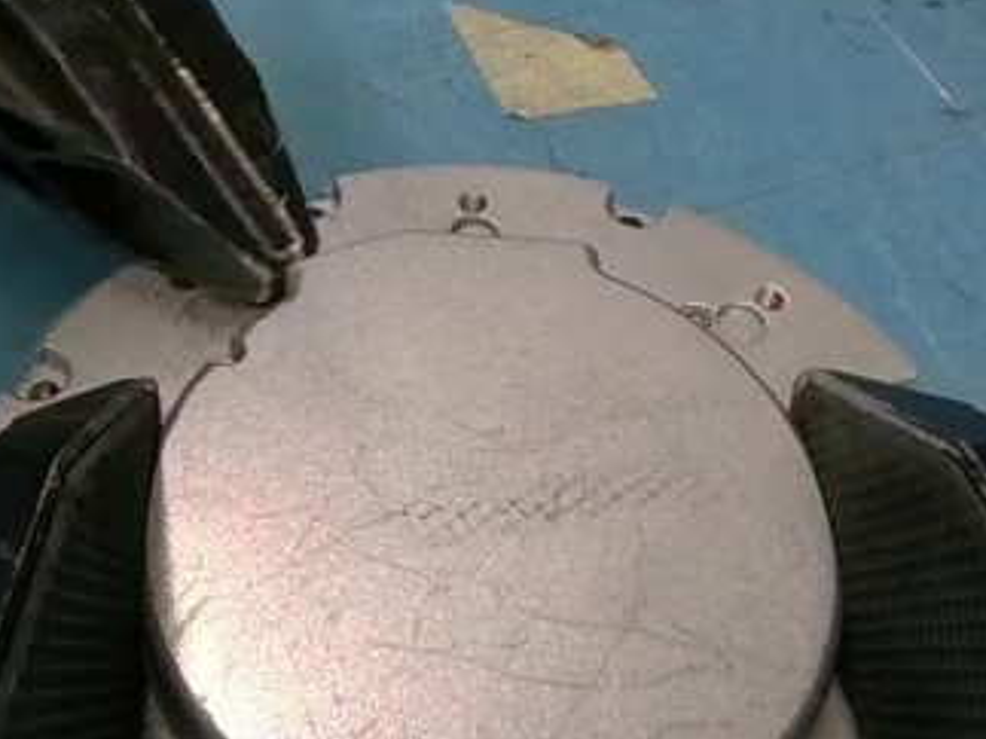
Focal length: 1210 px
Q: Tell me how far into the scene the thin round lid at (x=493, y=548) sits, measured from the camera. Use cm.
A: 9.2
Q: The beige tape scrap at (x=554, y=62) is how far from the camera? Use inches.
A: 7.7
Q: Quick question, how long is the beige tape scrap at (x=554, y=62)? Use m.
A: 0.030
